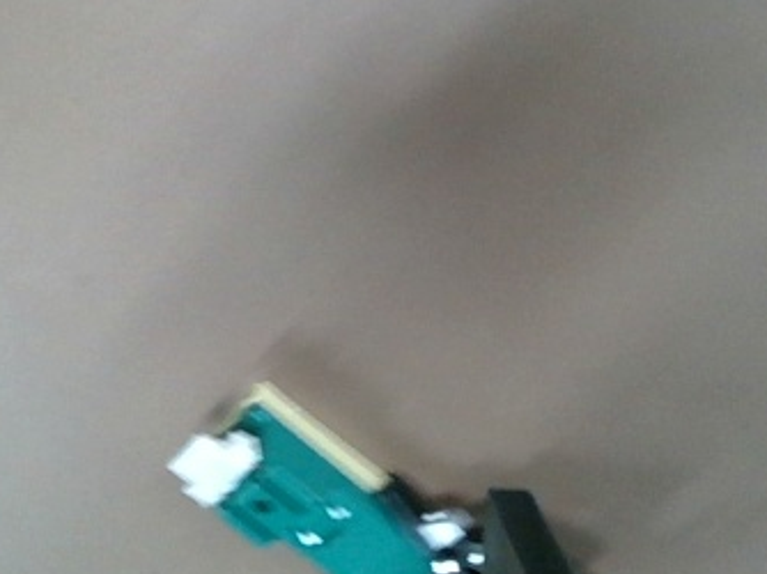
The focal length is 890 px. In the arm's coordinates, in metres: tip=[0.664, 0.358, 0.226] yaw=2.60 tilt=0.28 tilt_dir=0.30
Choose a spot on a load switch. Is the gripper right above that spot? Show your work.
Load switch: pixel (299, 492)
Where the gripper would land: (364, 153)
Offset right in the image: about -0.022 m
Offset up in the image: about -0.145 m
Image right, in the arm's axes = (cos(yaw), sin(yaw)) = (cos(2.60), sin(2.60)) = (-0.857, 0.516)
Image up, in the arm's axes = (-sin(yaw), cos(yaw)) = (-0.516, -0.857)
Move = offset right * image right + offset up * image up = -0.022 * (-0.857, 0.516) + (-0.145) * (-0.516, -0.857) = (0.094, 0.113) m
New position = tip + move = (0.664, 0.358) + (0.094, 0.113) = (0.758, 0.471) m
Length of the move = sqrt(0.094^2 + 0.113^2) = 0.147 m
Lined up (within 0.02 m)? 0.147 >= 0.02, so no
